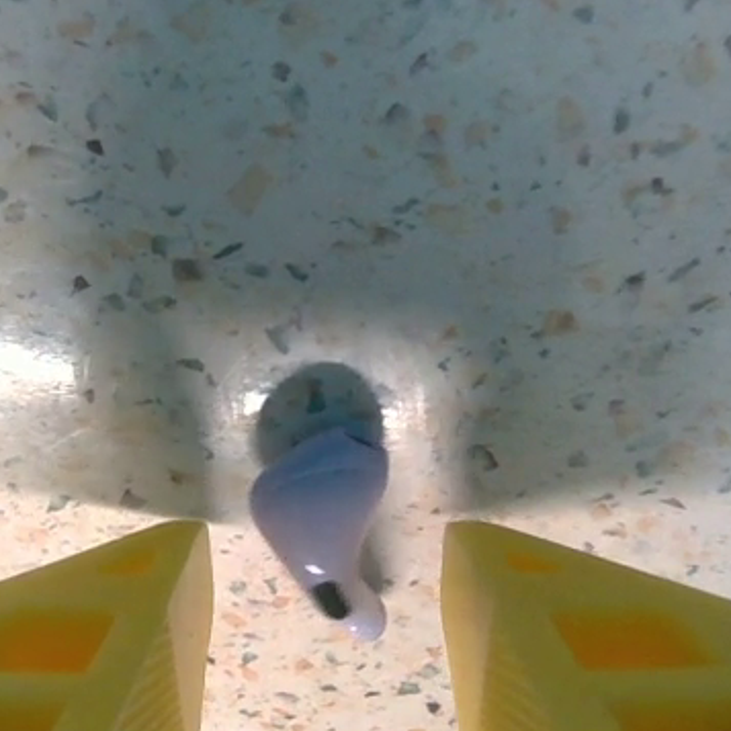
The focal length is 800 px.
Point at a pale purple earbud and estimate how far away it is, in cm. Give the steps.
Location: (314, 500)
Edge pixels: (317, 606), (320, 432)
Size in pixels = √((320 - 317)² + (606 - 432)²) = 174 px
True size ≈ 2.0 cm
Depth = focal length × true size / size in pixels = 800 × 2.0 / 174 = 9.2 cm
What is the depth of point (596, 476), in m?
0.10
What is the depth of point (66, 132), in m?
0.08
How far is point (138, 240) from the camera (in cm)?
8.3
